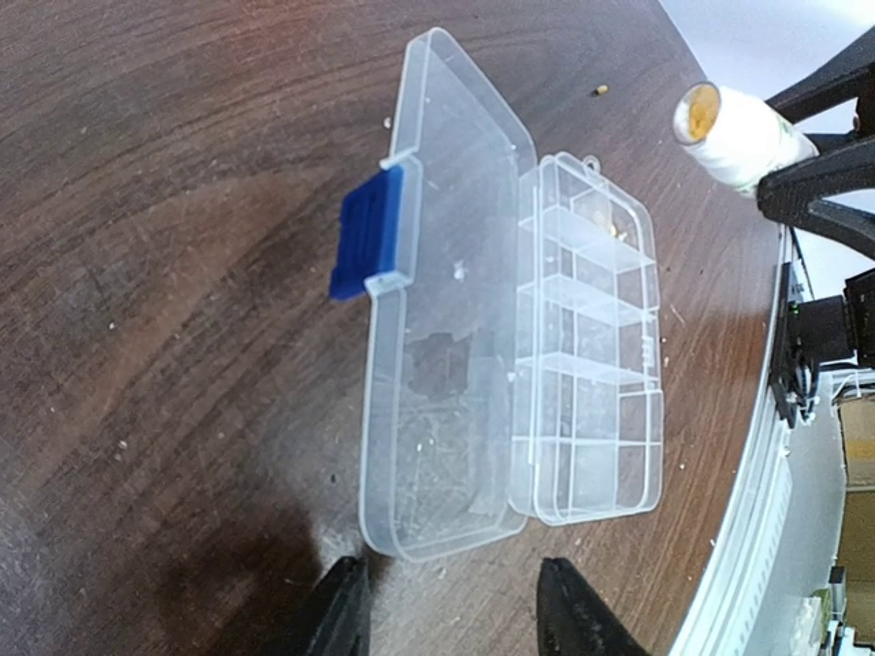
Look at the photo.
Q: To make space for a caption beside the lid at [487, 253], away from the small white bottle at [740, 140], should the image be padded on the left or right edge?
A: Left.
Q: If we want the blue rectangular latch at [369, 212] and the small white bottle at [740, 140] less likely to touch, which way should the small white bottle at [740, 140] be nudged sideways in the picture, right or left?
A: Right.
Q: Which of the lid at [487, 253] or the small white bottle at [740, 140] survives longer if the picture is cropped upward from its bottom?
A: The small white bottle.
